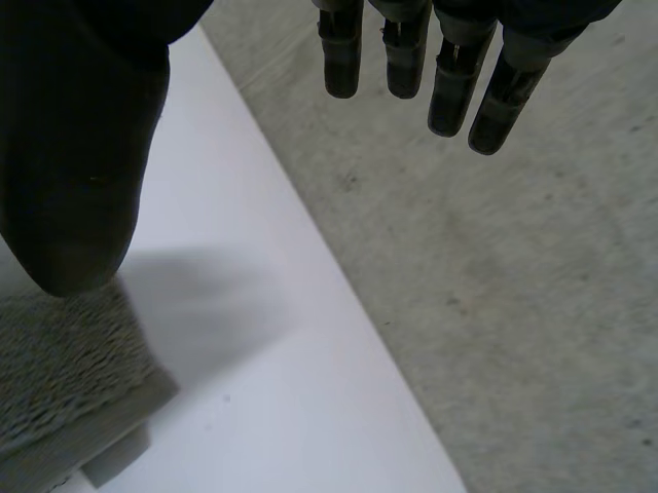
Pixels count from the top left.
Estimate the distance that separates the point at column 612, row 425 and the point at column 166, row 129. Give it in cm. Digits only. 56.2
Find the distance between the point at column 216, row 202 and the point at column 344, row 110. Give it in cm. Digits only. 25.4
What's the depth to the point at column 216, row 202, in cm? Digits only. 36.9
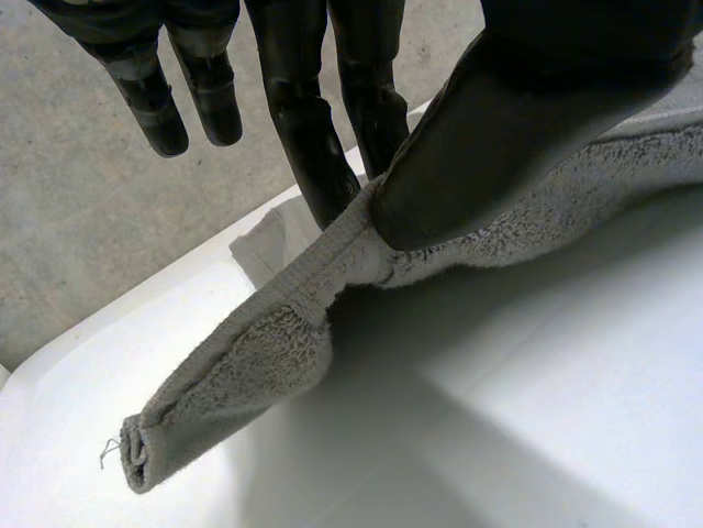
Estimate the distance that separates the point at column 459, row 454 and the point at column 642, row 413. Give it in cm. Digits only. 5.6
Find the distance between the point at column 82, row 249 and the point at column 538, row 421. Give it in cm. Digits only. 61.3
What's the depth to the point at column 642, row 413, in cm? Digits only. 12.7
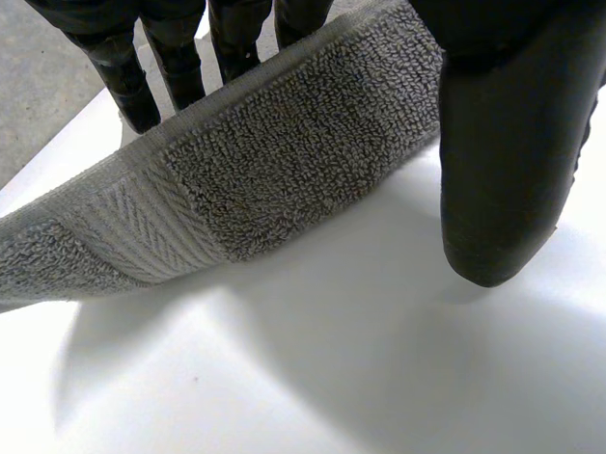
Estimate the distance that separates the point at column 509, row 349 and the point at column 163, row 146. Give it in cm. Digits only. 11.9
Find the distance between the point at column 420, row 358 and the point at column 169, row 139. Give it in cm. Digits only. 10.3
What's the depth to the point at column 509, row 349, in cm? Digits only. 10.2
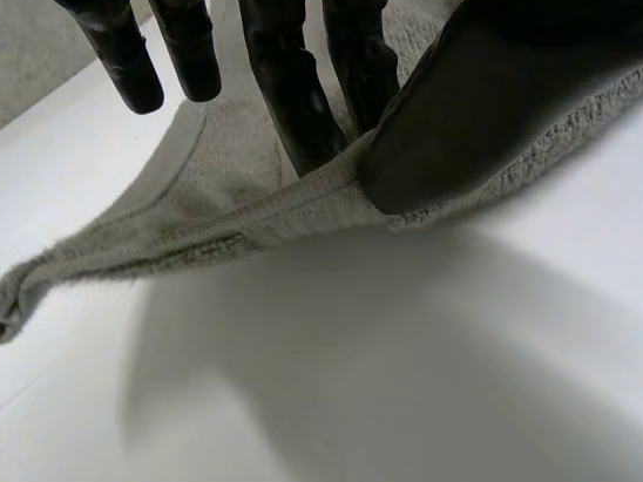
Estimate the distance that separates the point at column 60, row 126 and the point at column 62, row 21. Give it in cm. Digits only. 23.3
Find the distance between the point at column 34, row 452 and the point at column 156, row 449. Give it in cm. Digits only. 6.2
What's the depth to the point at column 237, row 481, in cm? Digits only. 14.8
